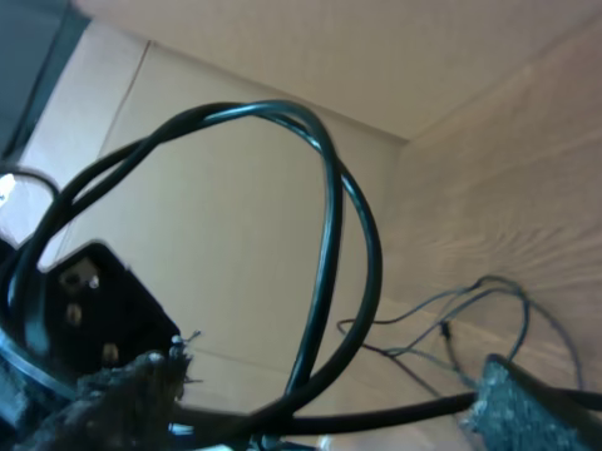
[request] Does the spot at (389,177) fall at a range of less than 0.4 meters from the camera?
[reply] No.
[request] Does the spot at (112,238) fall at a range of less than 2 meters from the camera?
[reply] Yes.
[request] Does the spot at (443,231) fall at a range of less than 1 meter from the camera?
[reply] Yes.
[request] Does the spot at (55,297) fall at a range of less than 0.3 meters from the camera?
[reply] Yes.
